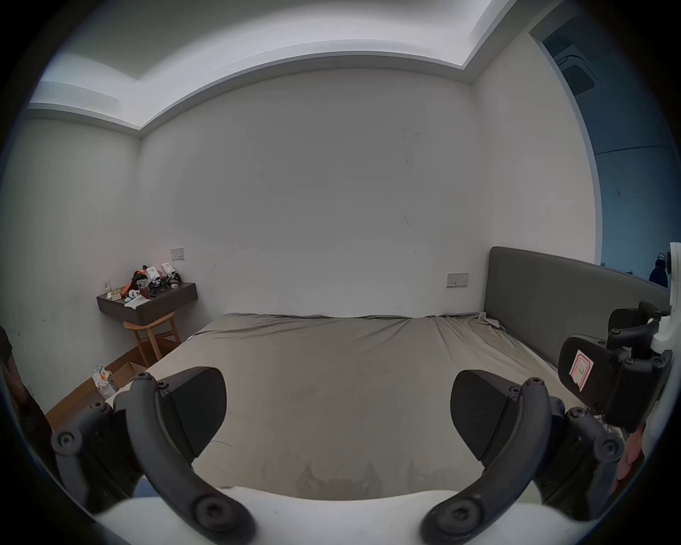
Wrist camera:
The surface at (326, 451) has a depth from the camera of 42.2cm.
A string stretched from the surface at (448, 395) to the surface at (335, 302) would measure 91.0cm.
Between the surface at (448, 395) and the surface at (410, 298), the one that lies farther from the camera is the surface at (410, 298).
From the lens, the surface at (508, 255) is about 97.2cm away.
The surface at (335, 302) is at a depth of 135.0cm.
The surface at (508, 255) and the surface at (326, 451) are 136.3cm apart.
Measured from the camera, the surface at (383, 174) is 116.0cm away.
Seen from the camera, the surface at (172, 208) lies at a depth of 125.9cm.
